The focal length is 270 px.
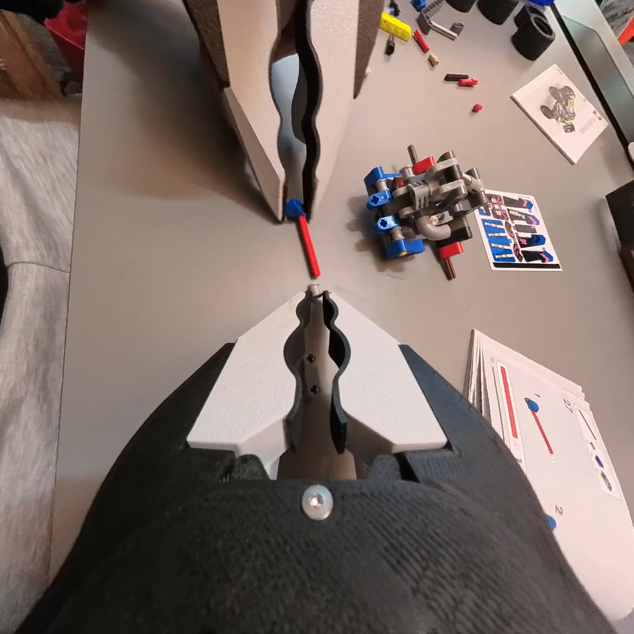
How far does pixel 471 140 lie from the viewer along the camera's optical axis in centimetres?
25.3

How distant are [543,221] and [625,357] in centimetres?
13.8

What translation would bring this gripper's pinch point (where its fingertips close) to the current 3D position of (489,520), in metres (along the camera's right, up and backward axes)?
(0.031, -0.051, 0.105)

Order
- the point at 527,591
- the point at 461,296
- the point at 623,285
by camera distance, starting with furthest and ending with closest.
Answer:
the point at 623,285 → the point at 461,296 → the point at 527,591

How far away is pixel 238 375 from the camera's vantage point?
82mm

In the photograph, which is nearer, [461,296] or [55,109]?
[461,296]

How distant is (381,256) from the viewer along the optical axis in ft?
0.602

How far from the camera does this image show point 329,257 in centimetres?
17.0

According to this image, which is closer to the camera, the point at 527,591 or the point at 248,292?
the point at 527,591

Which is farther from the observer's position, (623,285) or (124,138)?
(623,285)

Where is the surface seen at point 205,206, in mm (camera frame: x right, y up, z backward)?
(-65, 64, -154)

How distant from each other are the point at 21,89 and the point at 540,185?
1.032 meters

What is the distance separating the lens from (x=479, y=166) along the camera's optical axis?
246mm

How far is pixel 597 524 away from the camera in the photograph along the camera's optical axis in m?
0.146

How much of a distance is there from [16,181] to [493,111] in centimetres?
41.6

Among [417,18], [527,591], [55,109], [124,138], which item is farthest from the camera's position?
[417,18]

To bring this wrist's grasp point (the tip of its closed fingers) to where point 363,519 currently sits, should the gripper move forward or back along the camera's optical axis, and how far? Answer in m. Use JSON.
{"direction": "back", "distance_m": 0.105}

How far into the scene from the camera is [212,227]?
0.499ft

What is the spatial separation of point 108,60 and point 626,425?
44.3cm

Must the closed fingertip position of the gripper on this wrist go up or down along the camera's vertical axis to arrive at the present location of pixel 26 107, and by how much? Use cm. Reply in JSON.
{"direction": "up", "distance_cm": 15.3}

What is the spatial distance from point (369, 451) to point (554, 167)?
0.379 m

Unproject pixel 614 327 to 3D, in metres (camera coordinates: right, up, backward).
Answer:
(0.267, -0.010, -0.239)

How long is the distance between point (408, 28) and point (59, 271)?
1.205 ft

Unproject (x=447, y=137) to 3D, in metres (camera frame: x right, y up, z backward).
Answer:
(0.120, 0.164, -0.243)

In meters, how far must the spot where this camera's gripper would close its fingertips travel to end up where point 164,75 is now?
0.172

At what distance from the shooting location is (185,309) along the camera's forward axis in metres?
0.136

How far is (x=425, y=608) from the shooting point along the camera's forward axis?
0.038m
